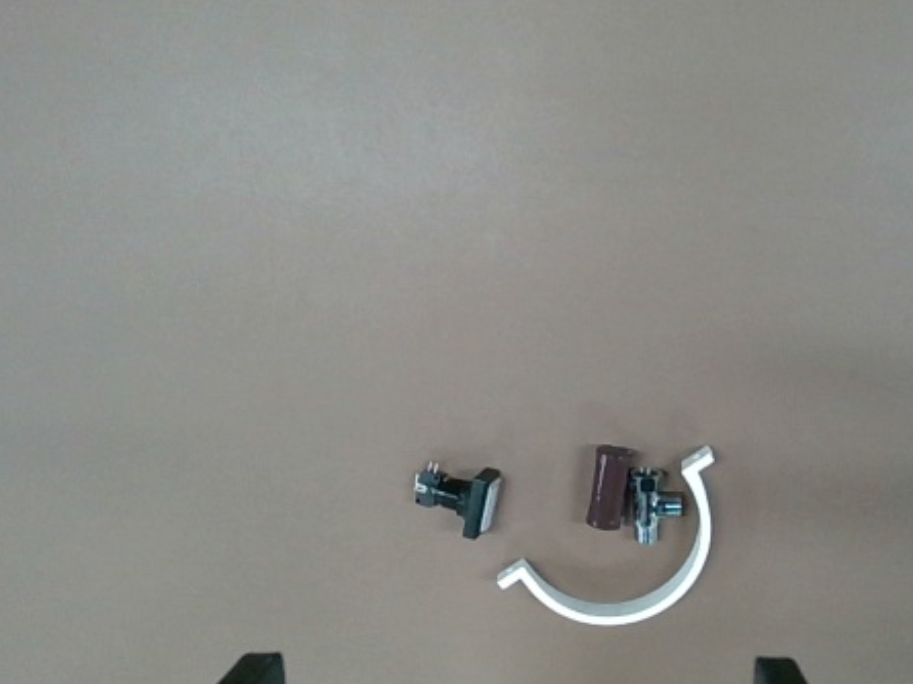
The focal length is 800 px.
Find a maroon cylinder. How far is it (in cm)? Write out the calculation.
Position in the image: (611, 484)
Endpoints: (605, 530), (617, 447)
Span in pixels = √((617 − 605)² + (530 − 447)²) = 84 px
Actual span ≈ 6.6 cm
Distance = focal length × actual span / span in pixels = 800 × 6.6 / 84 = 62.9 cm
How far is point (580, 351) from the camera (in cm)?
61.2
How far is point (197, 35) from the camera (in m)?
0.575
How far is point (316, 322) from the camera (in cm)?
61.7
